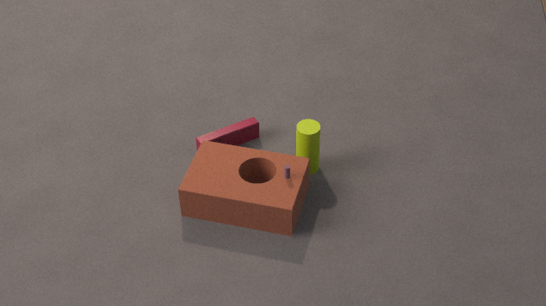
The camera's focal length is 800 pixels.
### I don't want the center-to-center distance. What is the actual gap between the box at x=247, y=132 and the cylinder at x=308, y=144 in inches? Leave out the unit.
2.4

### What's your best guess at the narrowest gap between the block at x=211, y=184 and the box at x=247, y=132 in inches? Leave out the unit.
0.5

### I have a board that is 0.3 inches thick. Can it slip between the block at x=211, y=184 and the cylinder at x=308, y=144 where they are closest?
Yes

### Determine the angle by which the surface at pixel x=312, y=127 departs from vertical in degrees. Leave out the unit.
90

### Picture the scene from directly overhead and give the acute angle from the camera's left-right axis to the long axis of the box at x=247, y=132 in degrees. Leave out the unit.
30

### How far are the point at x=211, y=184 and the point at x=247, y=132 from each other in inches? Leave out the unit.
4.5

